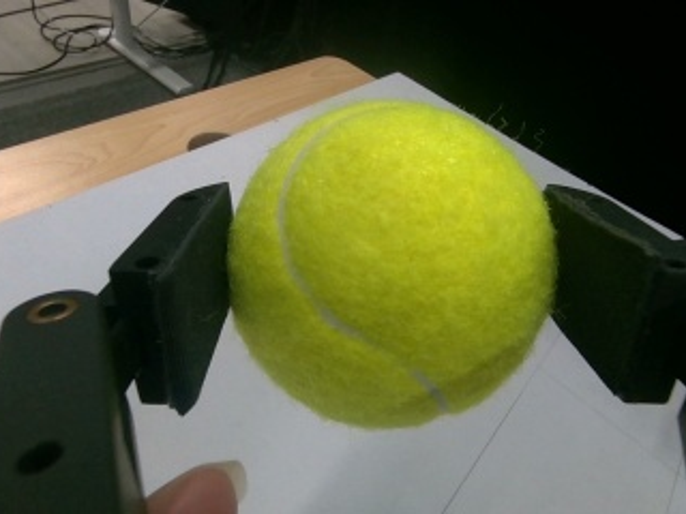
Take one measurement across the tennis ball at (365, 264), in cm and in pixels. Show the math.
Actual size ≈ 6.8 cm
Endpoints: (230, 264), (554, 264)
Apparent size = 554 - 230 = 324 px
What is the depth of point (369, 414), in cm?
9.4
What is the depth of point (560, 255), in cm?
10.2
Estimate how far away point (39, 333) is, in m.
0.067
